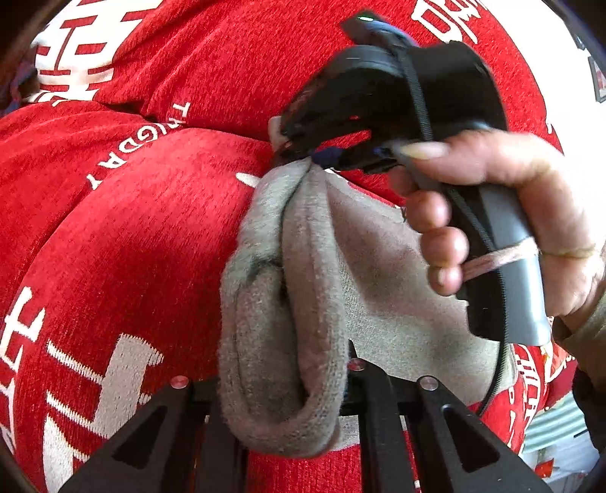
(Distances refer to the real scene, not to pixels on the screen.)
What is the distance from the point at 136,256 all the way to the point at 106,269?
0.073 feet

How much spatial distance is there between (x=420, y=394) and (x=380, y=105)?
0.124 meters

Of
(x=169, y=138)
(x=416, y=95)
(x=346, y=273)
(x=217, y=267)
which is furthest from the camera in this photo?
(x=169, y=138)

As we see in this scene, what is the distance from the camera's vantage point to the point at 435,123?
0.253 ft

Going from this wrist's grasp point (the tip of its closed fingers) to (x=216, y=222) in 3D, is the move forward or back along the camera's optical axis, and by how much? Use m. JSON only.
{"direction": "forward", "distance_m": 0.035}

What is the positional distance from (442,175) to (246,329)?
0.098 metres

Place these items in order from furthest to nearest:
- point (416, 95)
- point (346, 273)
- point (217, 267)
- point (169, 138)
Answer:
point (169, 138)
point (346, 273)
point (217, 267)
point (416, 95)

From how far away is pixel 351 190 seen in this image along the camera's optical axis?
12.25 inches

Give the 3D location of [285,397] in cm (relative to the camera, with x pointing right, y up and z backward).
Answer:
(-0.7, -4.7, -7.0)

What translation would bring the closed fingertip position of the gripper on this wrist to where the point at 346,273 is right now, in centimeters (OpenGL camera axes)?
(3.1, 2.4, -4.3)

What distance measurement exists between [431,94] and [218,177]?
0.194 metres

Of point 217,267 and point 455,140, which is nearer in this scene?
point 455,140

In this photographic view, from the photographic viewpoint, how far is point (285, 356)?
3.18 inches

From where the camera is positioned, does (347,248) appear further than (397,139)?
Yes

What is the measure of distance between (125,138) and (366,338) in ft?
1.117

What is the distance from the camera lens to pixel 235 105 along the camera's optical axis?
0.255 m

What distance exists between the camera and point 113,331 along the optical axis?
0.084 meters

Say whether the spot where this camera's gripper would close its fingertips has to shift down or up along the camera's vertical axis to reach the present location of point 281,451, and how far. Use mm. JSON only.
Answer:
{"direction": "down", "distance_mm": 22}

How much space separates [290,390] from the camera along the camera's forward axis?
0.237 ft

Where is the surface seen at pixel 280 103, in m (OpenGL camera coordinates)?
(-0.033, 0.200, -0.252)

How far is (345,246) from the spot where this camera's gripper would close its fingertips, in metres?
0.086

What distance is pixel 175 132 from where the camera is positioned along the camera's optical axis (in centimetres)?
26.1

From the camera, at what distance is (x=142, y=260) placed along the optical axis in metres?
0.118

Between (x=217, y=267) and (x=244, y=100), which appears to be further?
(x=244, y=100)

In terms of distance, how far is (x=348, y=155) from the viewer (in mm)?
173

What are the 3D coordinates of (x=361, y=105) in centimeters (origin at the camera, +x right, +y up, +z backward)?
(2.8, 7.6, -9.5)

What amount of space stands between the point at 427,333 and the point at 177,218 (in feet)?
0.687
